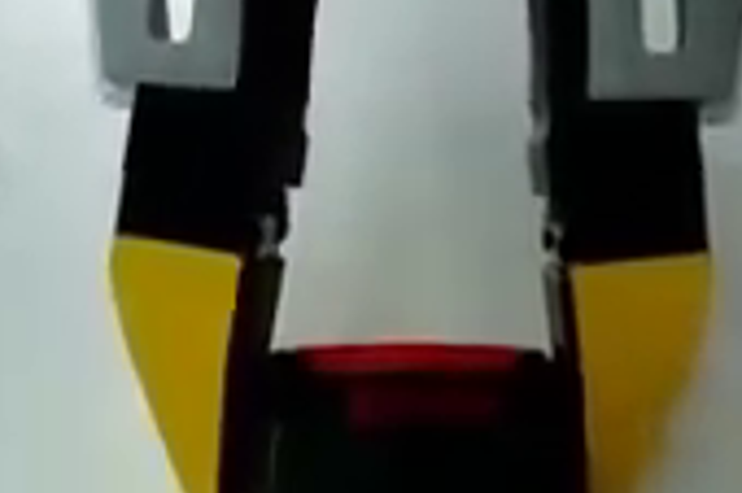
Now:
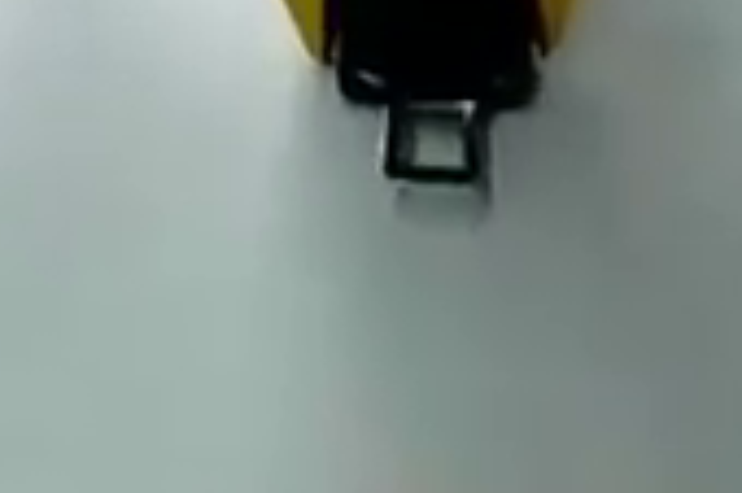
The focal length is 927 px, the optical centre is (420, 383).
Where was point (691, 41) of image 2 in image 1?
hidden
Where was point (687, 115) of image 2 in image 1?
hidden
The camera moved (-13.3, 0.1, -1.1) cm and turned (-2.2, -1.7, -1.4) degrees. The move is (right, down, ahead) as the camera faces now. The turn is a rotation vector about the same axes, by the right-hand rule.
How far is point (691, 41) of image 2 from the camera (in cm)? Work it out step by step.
Same point in image 1: hidden, so can't triangulate
Estimated depth ≈ 25.8 cm
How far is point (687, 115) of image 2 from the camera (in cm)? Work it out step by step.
Same point in image 1: hidden, so can't triangulate
Estimated depth ≈ 23.4 cm
